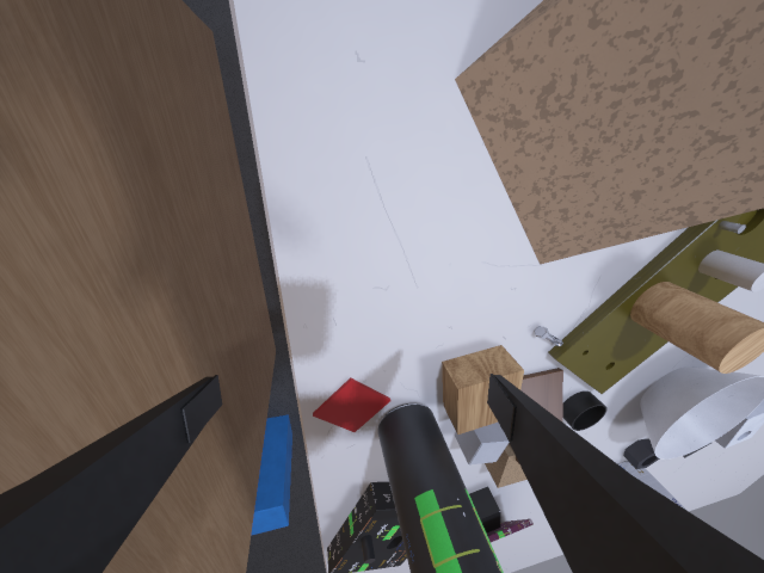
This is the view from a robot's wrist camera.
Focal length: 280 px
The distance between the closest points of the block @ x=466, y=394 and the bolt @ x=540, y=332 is 1 in.
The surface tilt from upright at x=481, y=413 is 90 degrees.
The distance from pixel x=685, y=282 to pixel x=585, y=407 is 6 in.
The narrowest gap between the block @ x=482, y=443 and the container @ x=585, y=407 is 4 in.
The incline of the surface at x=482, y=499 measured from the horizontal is 90 degrees.
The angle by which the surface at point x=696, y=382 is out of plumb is 35 degrees.
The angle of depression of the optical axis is 58 degrees.
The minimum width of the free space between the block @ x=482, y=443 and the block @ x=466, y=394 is 1 in.
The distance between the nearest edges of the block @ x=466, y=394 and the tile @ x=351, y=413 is 2 in.
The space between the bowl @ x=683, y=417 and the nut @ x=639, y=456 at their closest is 2 in.
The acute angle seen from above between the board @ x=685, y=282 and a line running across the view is 50 degrees.
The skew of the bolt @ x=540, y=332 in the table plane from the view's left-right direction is 35 degrees.
